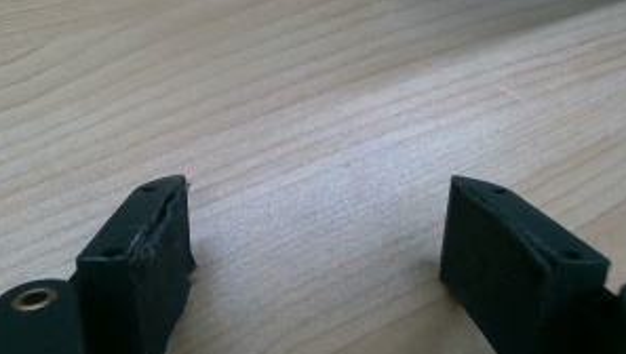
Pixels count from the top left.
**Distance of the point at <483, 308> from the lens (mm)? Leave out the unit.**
82

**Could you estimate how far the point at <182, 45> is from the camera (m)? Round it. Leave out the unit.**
0.14

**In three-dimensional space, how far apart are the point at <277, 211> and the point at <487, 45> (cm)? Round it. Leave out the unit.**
9

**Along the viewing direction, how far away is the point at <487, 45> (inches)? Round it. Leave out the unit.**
6

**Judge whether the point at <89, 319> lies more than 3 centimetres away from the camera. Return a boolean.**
True

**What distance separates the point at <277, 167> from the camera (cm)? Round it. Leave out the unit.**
12

